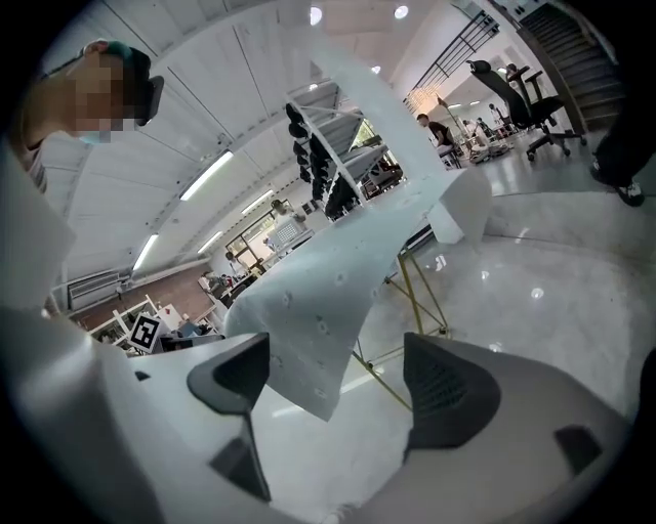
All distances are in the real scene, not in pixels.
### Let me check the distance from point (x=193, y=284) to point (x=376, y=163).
6.13 meters.

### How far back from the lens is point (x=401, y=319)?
0.85 meters.

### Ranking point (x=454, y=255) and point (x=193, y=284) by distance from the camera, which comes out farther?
Point (x=193, y=284).

